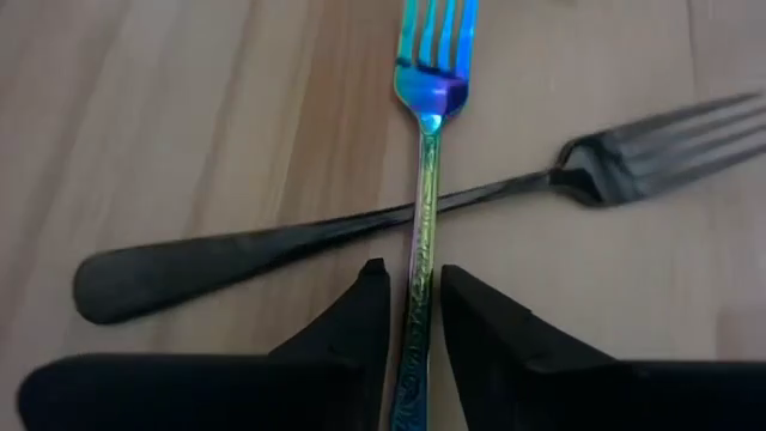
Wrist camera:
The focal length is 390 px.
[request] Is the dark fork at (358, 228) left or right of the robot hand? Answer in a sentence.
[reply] Relative to my fingers, the dark fork at (358, 228) is on my left.
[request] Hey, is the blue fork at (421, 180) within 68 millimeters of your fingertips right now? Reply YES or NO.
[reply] YES
